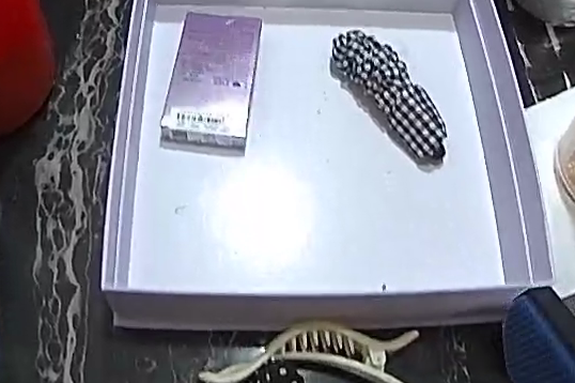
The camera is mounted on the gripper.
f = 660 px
(1) To place the white gift box @ x=524, y=149 at the small purple packet @ x=211, y=79, which direction across the image would it travel, left or right?
Solution: left
(2) Looking at the picture, is the white gift box @ x=524, y=149 down or up from the small purple packet @ x=211, y=79? Just say which.
Solution: down
(3) From the camera's view, to reach the white gift box @ x=524, y=149, which way must the black-and-white checkered hair clip @ x=387, y=97 travel horizontally?
Solution: right
